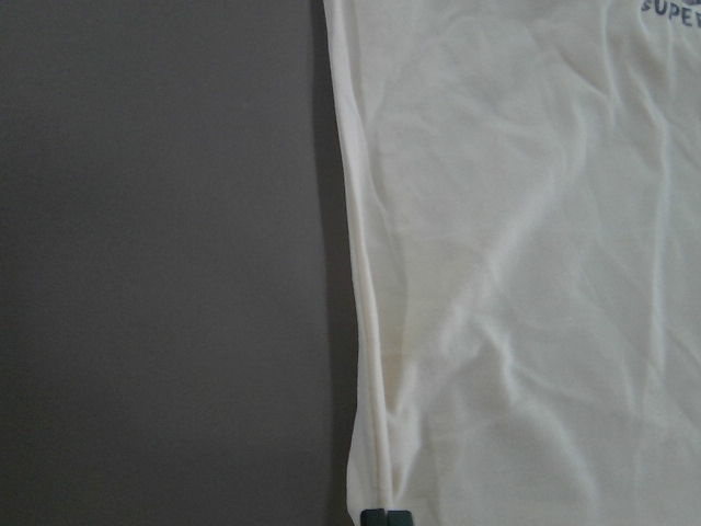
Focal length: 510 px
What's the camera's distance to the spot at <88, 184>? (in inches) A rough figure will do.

Around 7 in.

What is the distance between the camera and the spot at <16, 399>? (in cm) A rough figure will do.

Around 17 cm.

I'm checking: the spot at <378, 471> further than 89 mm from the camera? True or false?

True.

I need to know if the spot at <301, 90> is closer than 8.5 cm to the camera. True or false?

False.

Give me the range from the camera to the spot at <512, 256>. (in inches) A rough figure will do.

Around 8 in.

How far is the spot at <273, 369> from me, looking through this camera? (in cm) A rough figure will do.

Around 18 cm.

